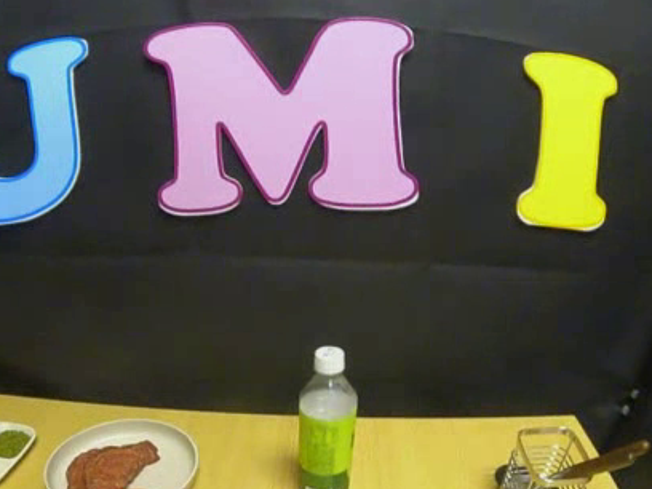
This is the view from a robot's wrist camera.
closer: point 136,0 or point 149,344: Point 136,0.
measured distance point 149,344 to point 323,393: 0.393 meters.
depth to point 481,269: 0.757 meters.
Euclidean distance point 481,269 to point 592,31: 0.473 meters.
